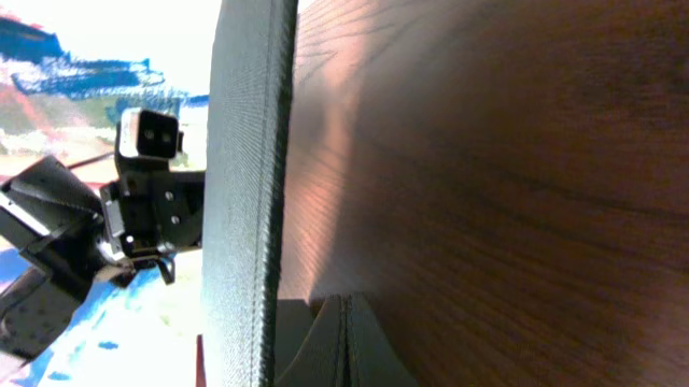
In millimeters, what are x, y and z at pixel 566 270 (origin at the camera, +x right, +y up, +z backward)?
(67, -23, -103)

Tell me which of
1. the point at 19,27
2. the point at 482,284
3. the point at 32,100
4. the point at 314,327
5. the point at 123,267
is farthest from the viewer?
the point at 32,100

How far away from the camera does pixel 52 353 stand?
1103 millimetres

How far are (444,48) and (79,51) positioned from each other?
1136mm

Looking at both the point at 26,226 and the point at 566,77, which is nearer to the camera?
the point at 566,77

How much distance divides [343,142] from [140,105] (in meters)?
1.020

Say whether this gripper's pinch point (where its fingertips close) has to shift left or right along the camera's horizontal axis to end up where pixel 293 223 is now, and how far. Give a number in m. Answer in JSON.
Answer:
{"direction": "left", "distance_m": 0.046}

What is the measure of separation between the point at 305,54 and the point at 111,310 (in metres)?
1.189

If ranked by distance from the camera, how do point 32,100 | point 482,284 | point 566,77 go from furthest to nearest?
point 32,100 → point 482,284 → point 566,77

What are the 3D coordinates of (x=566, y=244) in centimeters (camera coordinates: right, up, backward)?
(6.7, -1.6, -10.3)

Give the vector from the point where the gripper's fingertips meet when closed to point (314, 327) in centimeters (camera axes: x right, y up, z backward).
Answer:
(-0.6, 0.6, 1.9)

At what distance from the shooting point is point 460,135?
14.6 centimetres

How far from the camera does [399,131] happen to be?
18.7 centimetres

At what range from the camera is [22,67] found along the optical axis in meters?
0.909

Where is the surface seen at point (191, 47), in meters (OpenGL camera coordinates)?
(-0.446, 0.428, -1.030)

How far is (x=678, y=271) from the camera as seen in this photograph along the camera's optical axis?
0.262 feet

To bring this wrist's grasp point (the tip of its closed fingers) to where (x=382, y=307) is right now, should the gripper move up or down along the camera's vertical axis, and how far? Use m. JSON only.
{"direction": "down", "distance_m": 0.028}

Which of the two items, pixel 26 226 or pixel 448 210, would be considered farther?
pixel 26 226

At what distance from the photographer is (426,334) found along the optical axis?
0.155m

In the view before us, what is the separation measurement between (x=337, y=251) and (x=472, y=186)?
0.419ft

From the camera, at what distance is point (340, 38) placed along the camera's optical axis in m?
0.269

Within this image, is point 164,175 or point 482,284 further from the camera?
point 164,175

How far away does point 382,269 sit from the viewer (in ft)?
0.626

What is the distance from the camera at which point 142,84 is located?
102.4cm

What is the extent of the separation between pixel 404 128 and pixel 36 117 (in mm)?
1175

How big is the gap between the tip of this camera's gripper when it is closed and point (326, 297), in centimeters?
16.5
